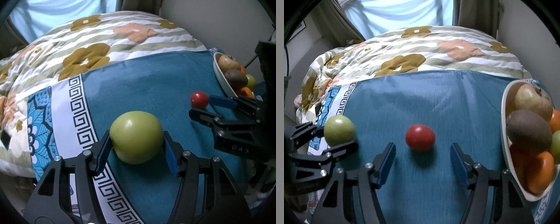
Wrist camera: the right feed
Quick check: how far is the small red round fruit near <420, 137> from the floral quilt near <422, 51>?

22.7 in

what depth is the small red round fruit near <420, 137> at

4.3 in

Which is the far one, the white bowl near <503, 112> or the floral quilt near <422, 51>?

the floral quilt

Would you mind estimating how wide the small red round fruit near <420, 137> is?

1.3 in

